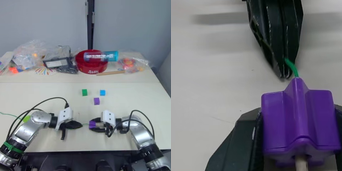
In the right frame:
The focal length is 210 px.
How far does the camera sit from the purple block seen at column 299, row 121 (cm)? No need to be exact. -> 7 cm.
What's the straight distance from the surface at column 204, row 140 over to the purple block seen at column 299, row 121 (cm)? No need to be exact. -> 5 cm.
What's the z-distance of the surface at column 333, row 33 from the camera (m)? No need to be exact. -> 0.15 m.
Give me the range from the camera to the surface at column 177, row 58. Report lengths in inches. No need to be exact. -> 5 in.
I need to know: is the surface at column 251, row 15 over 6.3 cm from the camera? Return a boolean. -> True
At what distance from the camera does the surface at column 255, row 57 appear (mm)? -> 135 mm.
